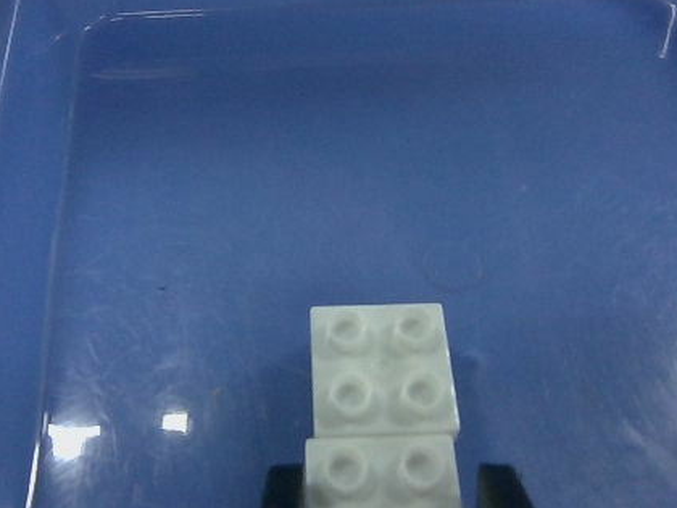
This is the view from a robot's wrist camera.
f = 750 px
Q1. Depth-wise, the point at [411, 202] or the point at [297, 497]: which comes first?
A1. point at [297, 497]

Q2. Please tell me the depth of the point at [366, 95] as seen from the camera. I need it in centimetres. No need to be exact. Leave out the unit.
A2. 25

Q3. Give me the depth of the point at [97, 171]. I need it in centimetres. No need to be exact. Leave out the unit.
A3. 23

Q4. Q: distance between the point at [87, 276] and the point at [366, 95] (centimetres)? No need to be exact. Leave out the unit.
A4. 11

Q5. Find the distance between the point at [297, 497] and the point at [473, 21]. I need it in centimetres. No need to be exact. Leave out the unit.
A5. 19

